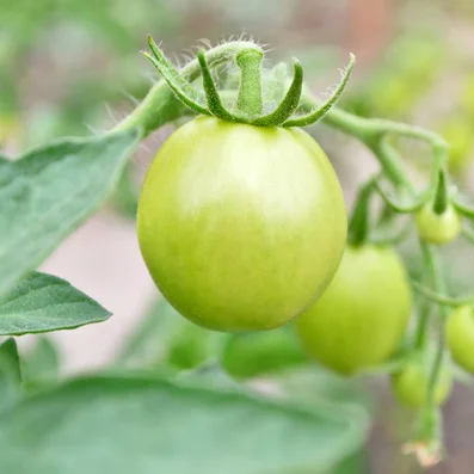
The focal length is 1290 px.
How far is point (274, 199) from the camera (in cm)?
27.5
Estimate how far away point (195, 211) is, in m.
0.274
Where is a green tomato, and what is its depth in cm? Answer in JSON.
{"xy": [240, 222], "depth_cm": 27.5}
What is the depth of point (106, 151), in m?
0.242
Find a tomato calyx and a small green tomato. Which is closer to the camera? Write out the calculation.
Tomato calyx: pixel (247, 87), depth ≈ 28.7 cm
Small green tomato: pixel (358, 311), depth ≈ 36.7 cm
Depths: 28.7 < 36.7
Answer: tomato calyx
